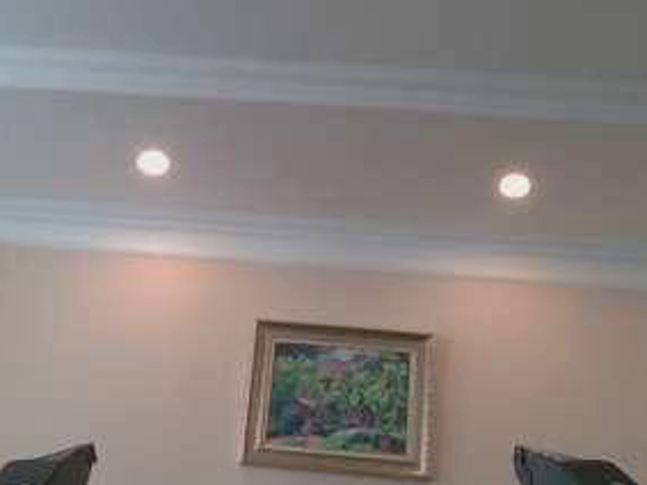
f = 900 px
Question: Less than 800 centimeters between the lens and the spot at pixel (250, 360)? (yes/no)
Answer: Yes

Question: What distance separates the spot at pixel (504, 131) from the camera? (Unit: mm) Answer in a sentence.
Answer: Looking through the camera, the spot at pixel (504, 131) is about 3452 millimeters away.

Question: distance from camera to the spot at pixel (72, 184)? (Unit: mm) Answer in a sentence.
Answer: Seen from the camera, the spot at pixel (72, 184) lies at a depth of 4052 millimeters.

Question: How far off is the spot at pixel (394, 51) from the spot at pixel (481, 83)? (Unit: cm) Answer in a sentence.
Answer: The distance of the spot at pixel (481, 83) from the spot at pixel (394, 51) is about 35.6 centimeters.

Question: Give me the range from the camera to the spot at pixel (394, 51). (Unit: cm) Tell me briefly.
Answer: The spot at pixel (394, 51) sits 326.7 centimeters from the camera.

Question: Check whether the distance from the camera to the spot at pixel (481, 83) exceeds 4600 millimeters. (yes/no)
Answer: No

